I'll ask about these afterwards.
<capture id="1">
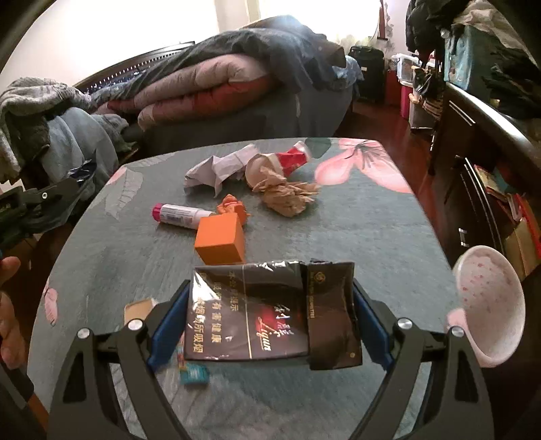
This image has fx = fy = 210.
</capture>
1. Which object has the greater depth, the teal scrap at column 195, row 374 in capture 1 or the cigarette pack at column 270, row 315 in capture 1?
teal scrap
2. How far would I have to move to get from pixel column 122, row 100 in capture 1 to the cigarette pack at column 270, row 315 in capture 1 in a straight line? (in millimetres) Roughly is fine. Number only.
1100
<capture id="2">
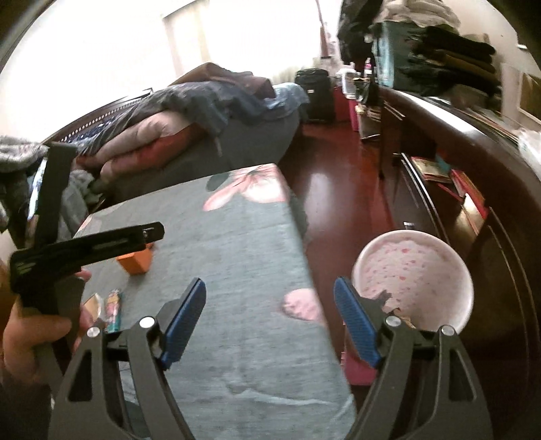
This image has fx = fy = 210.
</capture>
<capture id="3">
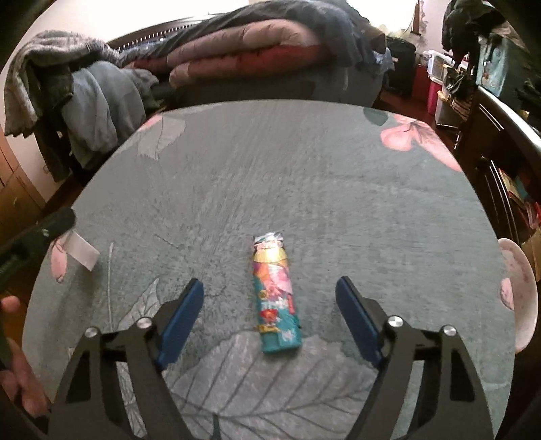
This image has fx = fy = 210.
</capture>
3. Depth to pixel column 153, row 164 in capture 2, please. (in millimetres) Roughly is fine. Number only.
573
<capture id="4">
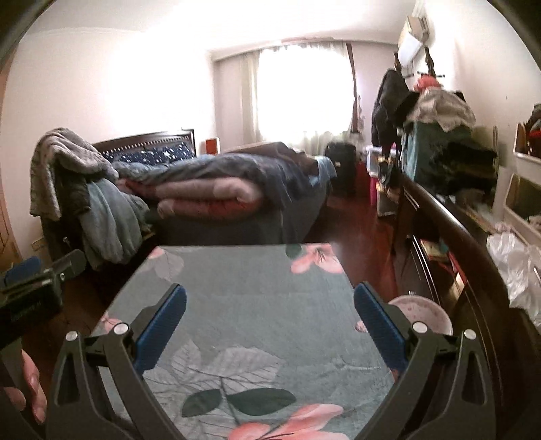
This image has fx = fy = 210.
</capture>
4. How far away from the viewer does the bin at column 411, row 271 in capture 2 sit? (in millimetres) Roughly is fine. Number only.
363
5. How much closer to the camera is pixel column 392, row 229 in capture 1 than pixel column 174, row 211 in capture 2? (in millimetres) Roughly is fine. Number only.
162
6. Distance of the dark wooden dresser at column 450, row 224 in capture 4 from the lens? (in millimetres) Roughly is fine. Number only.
494
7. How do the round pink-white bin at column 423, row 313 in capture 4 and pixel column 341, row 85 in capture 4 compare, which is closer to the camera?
round pink-white bin at column 423, row 313 in capture 4
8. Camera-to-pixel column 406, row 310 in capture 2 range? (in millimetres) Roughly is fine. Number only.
403
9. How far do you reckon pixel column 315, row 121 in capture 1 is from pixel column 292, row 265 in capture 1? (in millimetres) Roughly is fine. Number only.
802
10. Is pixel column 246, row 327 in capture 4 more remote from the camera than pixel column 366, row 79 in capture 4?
No
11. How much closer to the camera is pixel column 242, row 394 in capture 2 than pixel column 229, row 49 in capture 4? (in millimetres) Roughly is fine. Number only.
2564
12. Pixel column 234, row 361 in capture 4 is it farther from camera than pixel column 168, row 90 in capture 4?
No
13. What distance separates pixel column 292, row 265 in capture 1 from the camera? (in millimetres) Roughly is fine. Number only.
97
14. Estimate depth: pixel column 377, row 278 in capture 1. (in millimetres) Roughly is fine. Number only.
159
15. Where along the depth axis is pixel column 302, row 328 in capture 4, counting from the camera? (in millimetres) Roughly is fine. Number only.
343
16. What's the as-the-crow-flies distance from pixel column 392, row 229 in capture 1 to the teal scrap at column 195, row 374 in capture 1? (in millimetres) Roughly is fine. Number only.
223
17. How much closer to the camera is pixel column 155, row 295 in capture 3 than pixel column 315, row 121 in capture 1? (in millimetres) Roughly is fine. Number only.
621
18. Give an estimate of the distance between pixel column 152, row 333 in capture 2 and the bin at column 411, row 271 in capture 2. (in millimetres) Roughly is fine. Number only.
461
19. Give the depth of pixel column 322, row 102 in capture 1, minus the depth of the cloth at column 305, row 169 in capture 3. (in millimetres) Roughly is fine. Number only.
581
